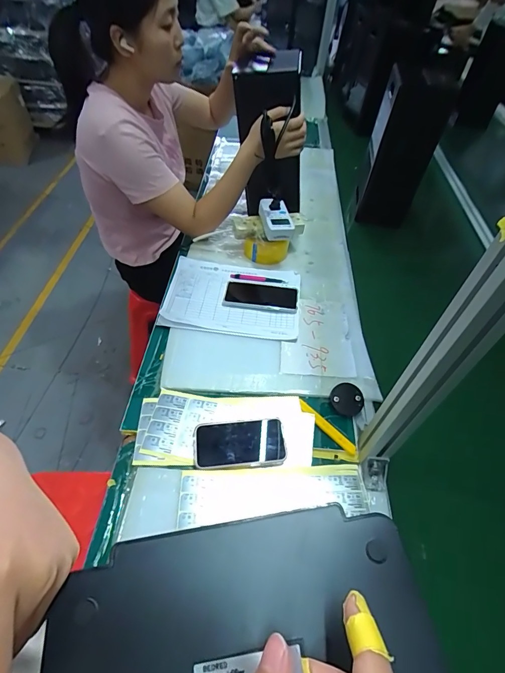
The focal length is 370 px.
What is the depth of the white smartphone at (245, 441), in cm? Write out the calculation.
Edges: (194, 448), (284, 441)
Actual size across the line of sight ≈ 14.9 cm
Size in the image = √((284 - 194)² + (448 - 441)²) = 90 px
Depth = focal length × actual size / size in the image = 370 × 14.9 / 90 = 61.3 cm
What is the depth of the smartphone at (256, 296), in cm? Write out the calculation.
Edges: (225, 292), (297, 299)
Actual size across the line of sight ≈ 16.3 cm
Size in the image = √((297 - 225)² + (299 - 292)²) = 72 px
Depth = focal length × actual size / size in the image = 370 × 16.3 / 72 = 83.8 cm
